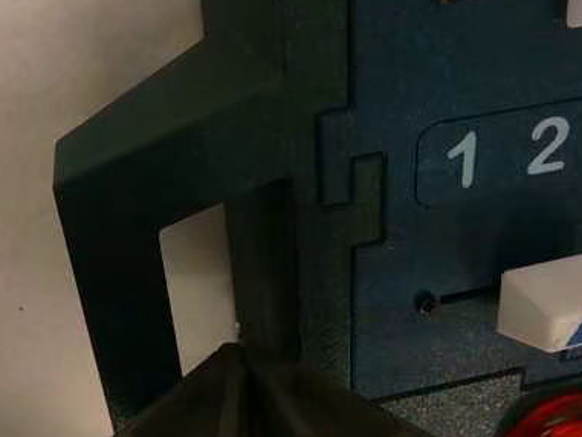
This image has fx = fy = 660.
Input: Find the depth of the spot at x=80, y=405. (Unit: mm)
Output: 210 millimeters.
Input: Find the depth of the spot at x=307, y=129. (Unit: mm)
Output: 105 millimeters.
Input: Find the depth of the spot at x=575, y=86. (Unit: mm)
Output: 116 millimeters.
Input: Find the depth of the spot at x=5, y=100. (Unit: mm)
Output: 164 millimeters.
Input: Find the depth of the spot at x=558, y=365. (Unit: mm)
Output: 144 millimeters.
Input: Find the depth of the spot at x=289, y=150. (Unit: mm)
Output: 106 millimeters.
